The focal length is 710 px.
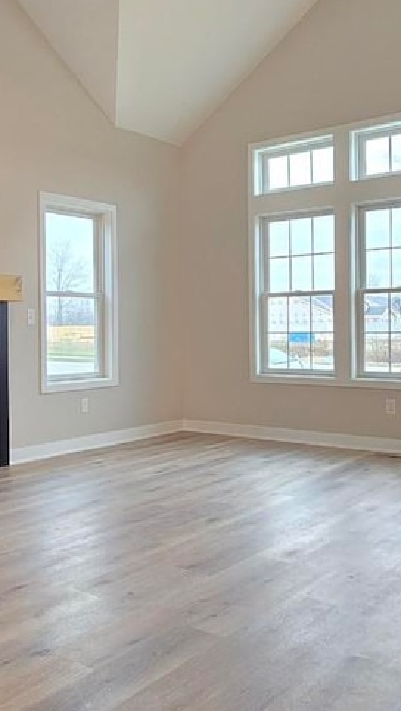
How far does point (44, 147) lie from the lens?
608cm

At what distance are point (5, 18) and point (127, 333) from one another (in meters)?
3.03

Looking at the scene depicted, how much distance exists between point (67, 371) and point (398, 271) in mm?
3112

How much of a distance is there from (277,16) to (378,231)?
221cm

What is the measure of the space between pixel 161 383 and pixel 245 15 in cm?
364

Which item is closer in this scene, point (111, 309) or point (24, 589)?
point (24, 589)

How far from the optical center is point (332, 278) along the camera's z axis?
6.77m

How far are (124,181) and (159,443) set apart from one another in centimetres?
259

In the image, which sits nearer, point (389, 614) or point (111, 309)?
point (389, 614)

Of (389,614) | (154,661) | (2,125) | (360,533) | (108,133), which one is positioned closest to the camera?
(154,661)

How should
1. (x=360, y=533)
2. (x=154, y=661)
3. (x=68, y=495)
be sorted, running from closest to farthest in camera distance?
(x=154, y=661), (x=360, y=533), (x=68, y=495)

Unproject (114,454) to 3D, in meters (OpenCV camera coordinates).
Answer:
(-0.78, 0.86, 6.27)

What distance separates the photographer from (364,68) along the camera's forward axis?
642 cm

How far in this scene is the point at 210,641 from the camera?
2.51m

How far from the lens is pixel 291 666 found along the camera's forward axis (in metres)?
2.35

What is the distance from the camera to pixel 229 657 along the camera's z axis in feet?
7.86

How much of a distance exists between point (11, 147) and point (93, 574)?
3.94 m

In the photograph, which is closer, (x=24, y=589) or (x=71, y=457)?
(x=24, y=589)

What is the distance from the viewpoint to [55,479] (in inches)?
206

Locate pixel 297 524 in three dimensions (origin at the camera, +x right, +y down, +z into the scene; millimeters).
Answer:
(523, 936, 4050)

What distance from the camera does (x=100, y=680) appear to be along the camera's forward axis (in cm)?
221

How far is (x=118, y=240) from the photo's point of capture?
6.87 metres

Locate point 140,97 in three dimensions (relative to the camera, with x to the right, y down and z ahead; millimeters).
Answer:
(-579, -2445, 6601)
